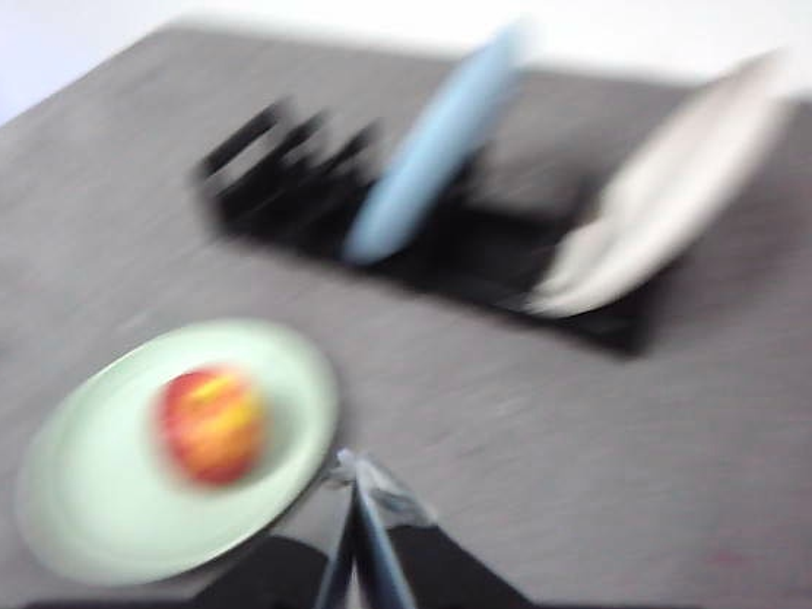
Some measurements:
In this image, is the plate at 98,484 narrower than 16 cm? no
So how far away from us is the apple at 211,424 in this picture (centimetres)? About 39.9 cm from the camera.
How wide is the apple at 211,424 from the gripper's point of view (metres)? 0.067 m or so.
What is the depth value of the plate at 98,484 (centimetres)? 45.9 cm.
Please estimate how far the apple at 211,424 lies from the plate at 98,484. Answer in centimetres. The distance is about 11.9 cm.
